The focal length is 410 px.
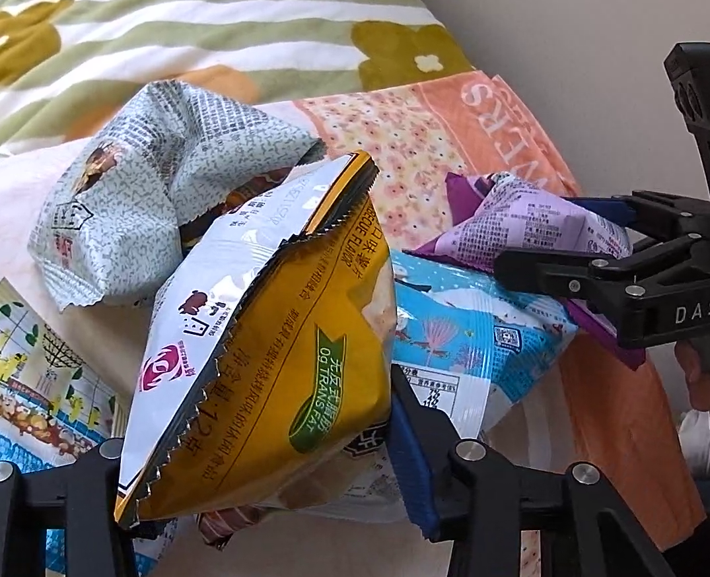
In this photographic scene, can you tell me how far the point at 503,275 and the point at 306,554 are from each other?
0.510 ft

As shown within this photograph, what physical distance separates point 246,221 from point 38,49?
0.65 metres

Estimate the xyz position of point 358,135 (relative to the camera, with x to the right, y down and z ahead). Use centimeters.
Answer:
(0.5, -10.6, 27.0)

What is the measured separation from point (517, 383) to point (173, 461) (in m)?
0.13

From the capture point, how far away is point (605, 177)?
0.64 metres

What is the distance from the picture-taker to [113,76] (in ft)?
1.41

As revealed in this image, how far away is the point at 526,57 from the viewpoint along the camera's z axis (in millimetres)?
724

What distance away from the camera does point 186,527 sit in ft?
0.49

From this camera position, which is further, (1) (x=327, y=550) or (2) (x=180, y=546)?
(1) (x=327, y=550)

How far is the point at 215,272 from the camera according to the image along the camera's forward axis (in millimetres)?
86

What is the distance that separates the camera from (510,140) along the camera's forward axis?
0.31 m

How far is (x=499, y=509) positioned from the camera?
0.214 ft

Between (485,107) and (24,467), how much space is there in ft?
1.27

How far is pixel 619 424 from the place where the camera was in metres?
0.21

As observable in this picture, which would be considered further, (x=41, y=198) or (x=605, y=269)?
(x=41, y=198)

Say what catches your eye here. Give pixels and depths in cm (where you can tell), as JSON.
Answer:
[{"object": "brown wrapper", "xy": [227, 523]}, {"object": "blue snack packet", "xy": [479, 348], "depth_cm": 14.2}, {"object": "yellow chip bag", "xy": [273, 368], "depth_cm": 8.6}]

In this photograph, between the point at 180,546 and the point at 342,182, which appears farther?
the point at 180,546

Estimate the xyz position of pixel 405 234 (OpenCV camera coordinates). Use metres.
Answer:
(0.033, -0.034, 0.257)
